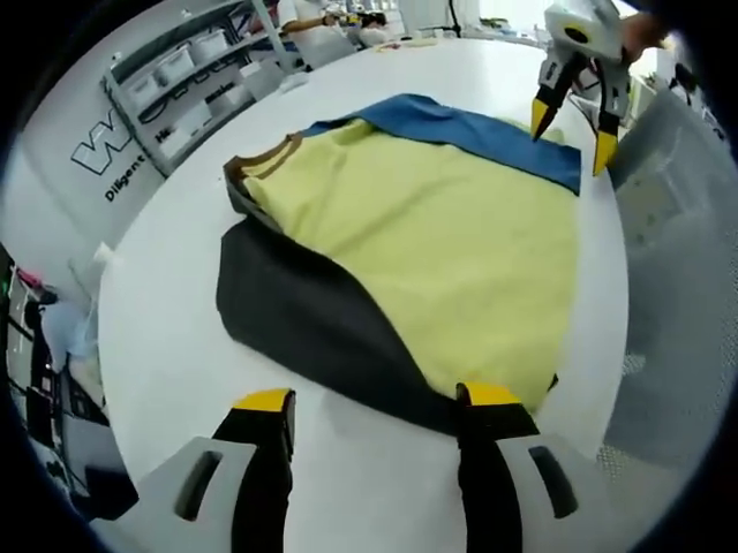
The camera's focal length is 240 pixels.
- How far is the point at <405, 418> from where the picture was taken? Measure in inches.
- Approximately 4.8in
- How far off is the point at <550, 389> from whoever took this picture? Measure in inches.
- Approximately 4.2in
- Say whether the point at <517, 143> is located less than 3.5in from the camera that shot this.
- No
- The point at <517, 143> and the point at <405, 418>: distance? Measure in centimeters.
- Approximately 29.6cm
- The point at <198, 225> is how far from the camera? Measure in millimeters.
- Approximately 303mm
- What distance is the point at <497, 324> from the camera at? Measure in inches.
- Approximately 5.3in
